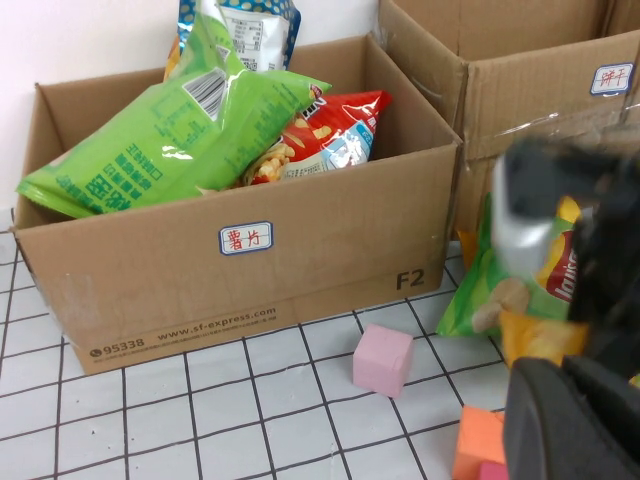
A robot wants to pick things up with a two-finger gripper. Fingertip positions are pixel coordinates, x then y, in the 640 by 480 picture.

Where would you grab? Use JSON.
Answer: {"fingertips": [[351, 356], [417, 376]]}

